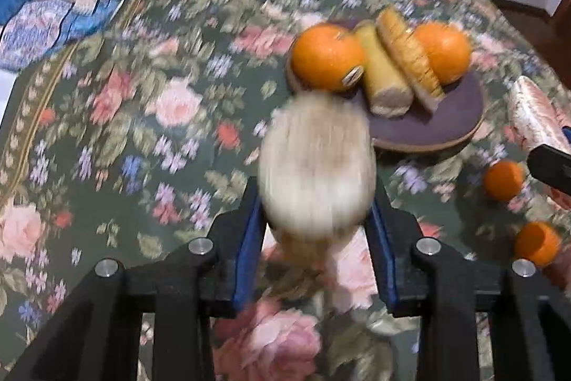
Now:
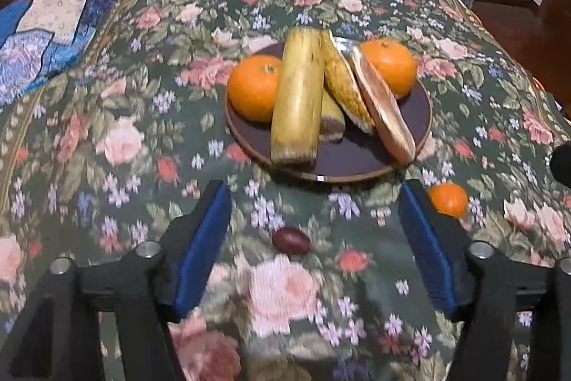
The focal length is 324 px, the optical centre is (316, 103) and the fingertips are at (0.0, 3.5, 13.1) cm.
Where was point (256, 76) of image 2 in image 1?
[326, 42]
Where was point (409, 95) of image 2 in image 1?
[460, 80]
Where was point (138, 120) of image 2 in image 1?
[193, 82]
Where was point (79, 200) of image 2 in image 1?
[125, 164]
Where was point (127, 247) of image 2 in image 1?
[185, 218]
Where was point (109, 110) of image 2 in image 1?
[160, 70]
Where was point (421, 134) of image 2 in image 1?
[478, 116]
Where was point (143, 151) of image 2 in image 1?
[201, 115]
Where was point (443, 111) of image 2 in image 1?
[491, 98]
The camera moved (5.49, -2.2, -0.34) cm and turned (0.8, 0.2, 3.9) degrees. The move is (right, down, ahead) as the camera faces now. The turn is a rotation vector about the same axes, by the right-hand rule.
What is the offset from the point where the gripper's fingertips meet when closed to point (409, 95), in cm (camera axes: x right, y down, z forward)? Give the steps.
In image 1: (460, 80)
Lens distortion: too large to triangulate
Depth by eye ~ 32.0 cm
Right of the camera ~ 9.4 cm
Down from the camera ~ -0.8 cm
Offset = (right, down, depth) - fingertips = (9.4, -0.8, 32.0) - (0.0, 3.5, 13.1) = (9.4, -4.3, 18.9) cm
Is that point where the fingertips would close? no
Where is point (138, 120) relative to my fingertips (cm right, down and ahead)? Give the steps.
In image 1: (193, 82)
Lens distortion: too large to triangulate
Depth by eye ~ 25.6 cm
Right of the camera ~ -15.8 cm
Down from the camera ~ 1.5 cm
Offset = (right, down, depth) - fingertips = (-15.8, 1.5, 25.6) - (0.0, 3.5, 13.1) = (-15.8, -2.0, 12.5) cm
Is that point where the fingertips would close? no
